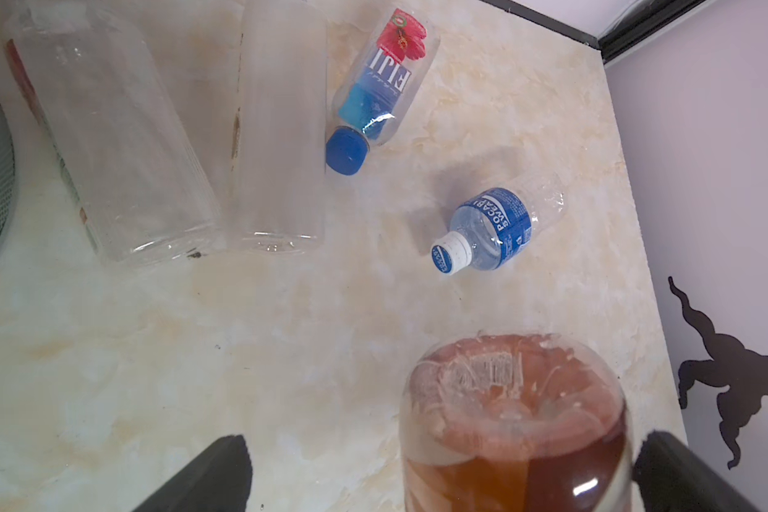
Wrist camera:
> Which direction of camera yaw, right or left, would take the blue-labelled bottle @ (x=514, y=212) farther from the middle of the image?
Left
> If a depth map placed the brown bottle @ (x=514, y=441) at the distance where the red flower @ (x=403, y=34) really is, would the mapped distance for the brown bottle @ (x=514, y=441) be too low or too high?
Too high
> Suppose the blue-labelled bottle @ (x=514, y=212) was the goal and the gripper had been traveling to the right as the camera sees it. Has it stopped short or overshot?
Stopped short
